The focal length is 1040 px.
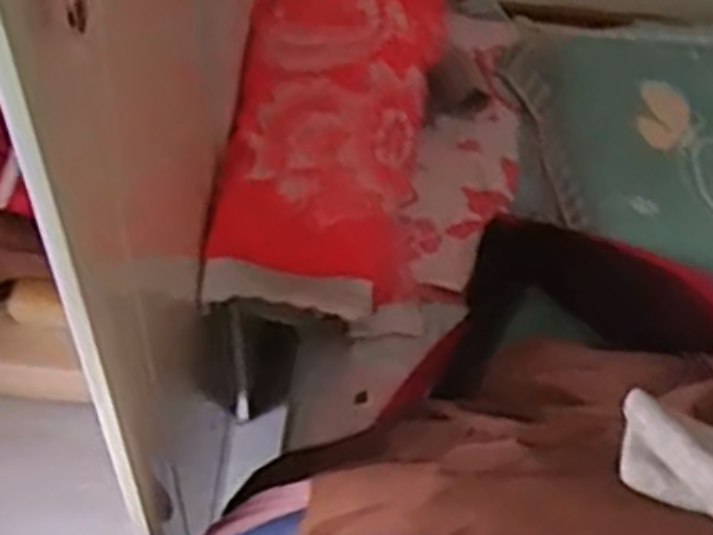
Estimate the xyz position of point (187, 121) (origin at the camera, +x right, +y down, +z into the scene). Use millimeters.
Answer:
(-194, -168, 1199)

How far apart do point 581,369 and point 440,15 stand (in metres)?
0.518

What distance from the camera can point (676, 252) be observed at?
46.85 inches

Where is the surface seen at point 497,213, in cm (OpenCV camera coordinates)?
(16.6, -6.3, 121.6)

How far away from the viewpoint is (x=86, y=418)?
159.9 centimetres

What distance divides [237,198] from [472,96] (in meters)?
0.417

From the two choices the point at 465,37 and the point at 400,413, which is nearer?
the point at 400,413

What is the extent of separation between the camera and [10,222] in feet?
4.449

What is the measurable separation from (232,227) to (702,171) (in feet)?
1.824

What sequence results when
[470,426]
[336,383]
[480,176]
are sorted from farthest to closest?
[480,176], [336,383], [470,426]

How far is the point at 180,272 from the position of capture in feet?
3.458

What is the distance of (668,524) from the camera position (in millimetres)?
841

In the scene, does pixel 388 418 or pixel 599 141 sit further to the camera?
pixel 599 141

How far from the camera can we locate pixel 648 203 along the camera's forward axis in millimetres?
1188

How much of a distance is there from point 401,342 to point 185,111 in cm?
35.8

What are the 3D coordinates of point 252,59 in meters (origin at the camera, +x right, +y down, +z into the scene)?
(-0.117, -0.235, 1.171)

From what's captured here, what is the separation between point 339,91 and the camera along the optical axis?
1133mm

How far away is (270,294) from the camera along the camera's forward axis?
1043 mm

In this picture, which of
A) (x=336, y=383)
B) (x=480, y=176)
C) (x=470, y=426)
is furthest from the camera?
(x=480, y=176)

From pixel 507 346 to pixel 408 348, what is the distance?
0.129 meters

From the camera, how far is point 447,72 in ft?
4.230

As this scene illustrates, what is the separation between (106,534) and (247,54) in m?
0.635

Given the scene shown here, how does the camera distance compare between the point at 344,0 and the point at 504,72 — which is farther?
the point at 504,72
